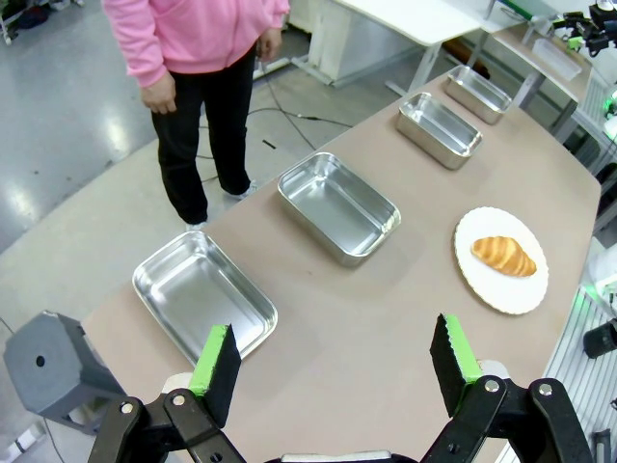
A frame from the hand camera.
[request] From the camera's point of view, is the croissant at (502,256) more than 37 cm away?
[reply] Yes.
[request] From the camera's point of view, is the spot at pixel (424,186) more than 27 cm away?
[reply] Yes.
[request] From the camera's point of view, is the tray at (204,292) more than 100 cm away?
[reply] No.
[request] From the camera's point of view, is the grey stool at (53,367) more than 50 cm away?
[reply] Yes.
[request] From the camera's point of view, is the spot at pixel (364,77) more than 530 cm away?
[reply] No.
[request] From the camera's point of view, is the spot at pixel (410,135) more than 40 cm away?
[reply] Yes.
